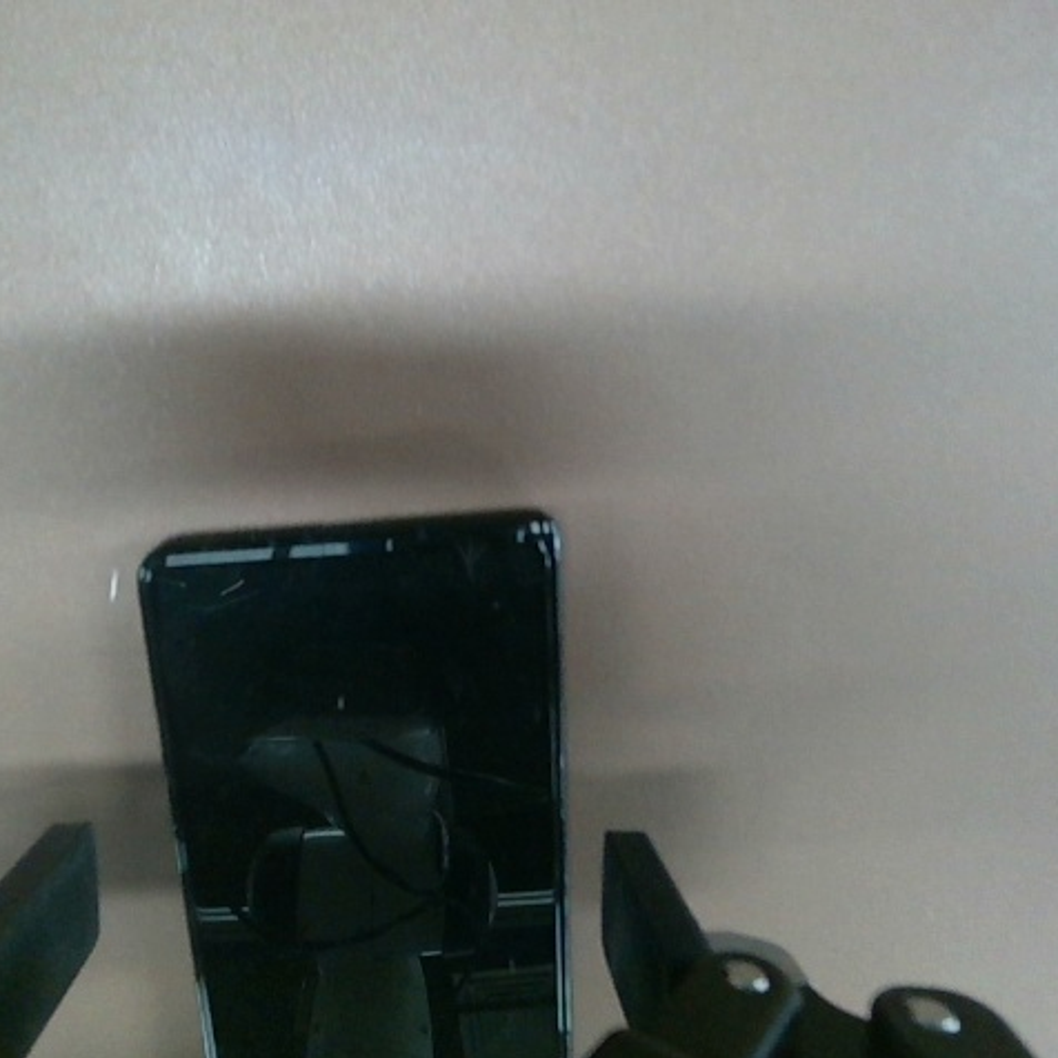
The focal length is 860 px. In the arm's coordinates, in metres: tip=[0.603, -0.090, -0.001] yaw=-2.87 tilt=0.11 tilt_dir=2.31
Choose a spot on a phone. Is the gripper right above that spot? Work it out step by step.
Phone: pixel (356, 679)
Spot straight below the gripper: (358, 850)
Error right in the picture ≈ 0.000 m
Error up in the picture ≈ 0.038 m
Picture right, in the arm's axes = (cos(yaw), sin(yaw)) = (cos(-2.87), sin(-2.87)) = (-0.963, -0.268)
Picture up, in the arm's axes = (-sin(yaw), cos(yaw)) = (0.268, -0.963)
Move = error right * picture right + error up * picture up = 0.000 * (-0.963, -0.268) + 0.038 * (0.268, -0.963) = (0.010, -0.037) m
Goal = tip + move = (0.603, -0.090) + (0.010, -0.037) = (0.613, -0.127) m
Distance to move = sqrt(0.010^2 + (-0.037)^2) = 0.038 m
Lined up (within 0.02 m)? 0.038 >= 0.02, so no
